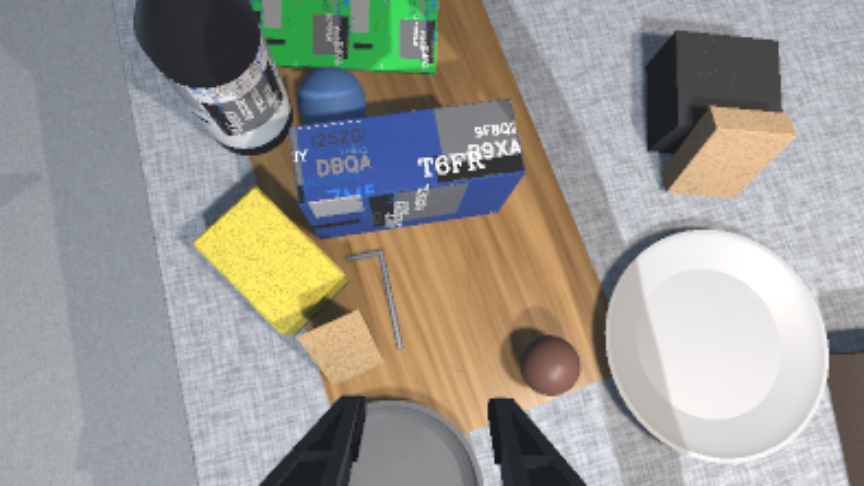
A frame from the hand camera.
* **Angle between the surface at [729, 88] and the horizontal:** 0°
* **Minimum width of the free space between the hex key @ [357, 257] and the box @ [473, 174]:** 1.5 cm
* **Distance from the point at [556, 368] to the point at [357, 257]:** 16.5 cm
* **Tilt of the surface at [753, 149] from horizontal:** 71°
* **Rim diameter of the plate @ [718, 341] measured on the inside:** 16.6 cm
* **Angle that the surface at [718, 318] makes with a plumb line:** 90°
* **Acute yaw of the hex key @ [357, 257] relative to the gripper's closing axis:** 77°
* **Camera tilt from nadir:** 13°
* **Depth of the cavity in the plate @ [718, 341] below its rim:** 1.1 cm
